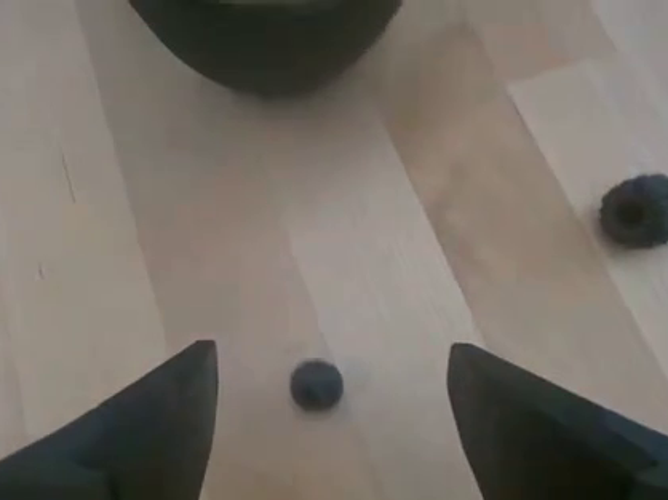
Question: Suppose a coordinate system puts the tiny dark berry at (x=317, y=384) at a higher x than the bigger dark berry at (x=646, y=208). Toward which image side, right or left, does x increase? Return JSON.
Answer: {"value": "left"}

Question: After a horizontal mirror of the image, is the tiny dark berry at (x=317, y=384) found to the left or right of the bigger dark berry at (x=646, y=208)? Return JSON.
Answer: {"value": "right"}

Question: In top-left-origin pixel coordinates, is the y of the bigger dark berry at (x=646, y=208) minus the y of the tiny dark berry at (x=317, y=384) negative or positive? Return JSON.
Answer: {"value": "negative"}

